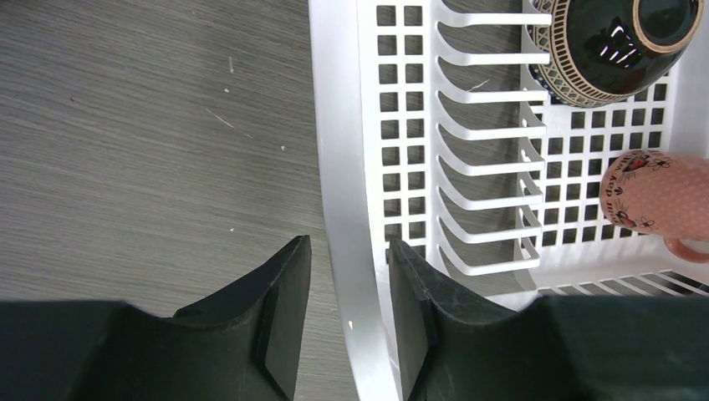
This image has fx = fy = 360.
What is the Euclidean distance from the gripper fingertips to the dish rack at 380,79, in meters? Number only.
0.160

How much does the wrist need to advance for the fingertips to be even with the mug at 655,181, in meters? Number only.
0.103

what's the side-to-side gap from the fingers to the mug at 655,181
(Unit: meters)
right by 0.232

